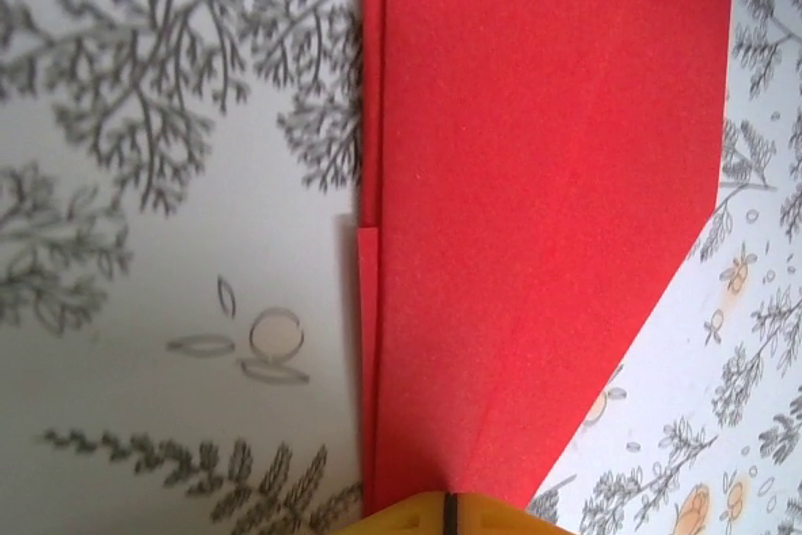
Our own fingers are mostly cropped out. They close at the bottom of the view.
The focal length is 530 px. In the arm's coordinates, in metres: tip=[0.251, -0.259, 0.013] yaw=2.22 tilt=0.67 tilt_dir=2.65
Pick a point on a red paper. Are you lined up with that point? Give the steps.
Red paper: pixel (547, 136)
Where the gripper would land, going straight down: (440, 514)
Gap right in the picture ≈ 0.021 m
Gap up in the picture ≈ 0.066 m
Picture right, in the arm's axes = (cos(yaw), sin(yaw)) = (cos(2.22), sin(2.22)) = (-0.605, 0.797)
Picture up, in the arm's axes = (-sin(yaw), cos(yaw)) = (-0.797, -0.605)
Move = gap right × picture right + gap up × picture up = 0.021 × (-0.605, 0.797) + 0.066 × (-0.797, -0.605) = (-0.065, -0.023) m
New position = tip + move = (0.251, -0.259) + (-0.065, -0.023) = (0.186, -0.282) m
Length of the move = √((-0.065)² + (-0.023)²) = 0.069 m
Lined up (within 0.02 m)? 0.069 ≥ 0.02, so no
